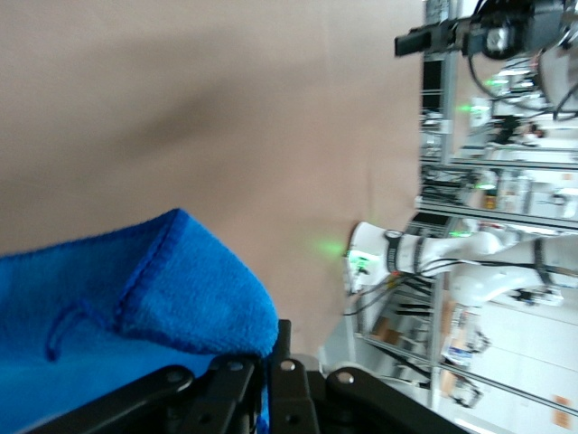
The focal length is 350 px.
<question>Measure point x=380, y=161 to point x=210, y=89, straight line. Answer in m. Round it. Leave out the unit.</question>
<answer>0.74</answer>
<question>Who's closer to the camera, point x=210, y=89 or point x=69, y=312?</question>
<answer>point x=69, y=312</answer>
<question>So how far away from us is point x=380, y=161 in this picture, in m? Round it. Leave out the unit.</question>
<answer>1.14</answer>
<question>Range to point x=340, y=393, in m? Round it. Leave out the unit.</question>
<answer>0.10</answer>
